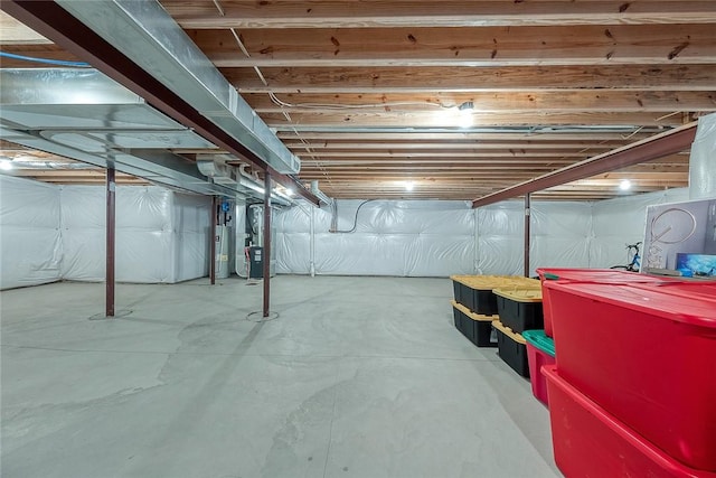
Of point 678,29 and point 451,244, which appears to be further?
point 451,244

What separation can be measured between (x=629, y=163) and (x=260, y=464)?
13.0 feet

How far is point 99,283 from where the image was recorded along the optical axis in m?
5.72

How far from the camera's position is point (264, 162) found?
125 inches

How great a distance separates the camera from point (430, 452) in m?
1.26

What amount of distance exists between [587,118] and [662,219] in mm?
1370

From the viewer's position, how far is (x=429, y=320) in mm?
3320

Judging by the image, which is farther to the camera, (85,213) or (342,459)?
(85,213)

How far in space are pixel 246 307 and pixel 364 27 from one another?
11.8 feet

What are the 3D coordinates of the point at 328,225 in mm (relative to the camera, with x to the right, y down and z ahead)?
(-787, -357, 7160)

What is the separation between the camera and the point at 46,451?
1257 mm

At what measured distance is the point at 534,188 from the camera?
13.8ft

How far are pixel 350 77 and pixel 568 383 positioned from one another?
2.11 meters

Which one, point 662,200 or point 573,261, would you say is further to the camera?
point 573,261

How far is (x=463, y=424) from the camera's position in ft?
4.77

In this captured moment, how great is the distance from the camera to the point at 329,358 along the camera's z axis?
223cm

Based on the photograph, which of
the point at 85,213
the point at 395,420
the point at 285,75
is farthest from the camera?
the point at 85,213

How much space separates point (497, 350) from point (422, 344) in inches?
25.9

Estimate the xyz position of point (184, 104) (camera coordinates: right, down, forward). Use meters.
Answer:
(-1.18, -0.91, 1.82)

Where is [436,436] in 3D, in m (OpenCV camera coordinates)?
(0.40, 1.00, 1.37)

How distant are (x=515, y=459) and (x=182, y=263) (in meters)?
6.65

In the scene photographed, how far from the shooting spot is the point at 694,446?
70cm

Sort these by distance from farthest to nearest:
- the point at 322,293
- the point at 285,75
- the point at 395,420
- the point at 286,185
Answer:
the point at 322,293 → the point at 286,185 → the point at 285,75 → the point at 395,420
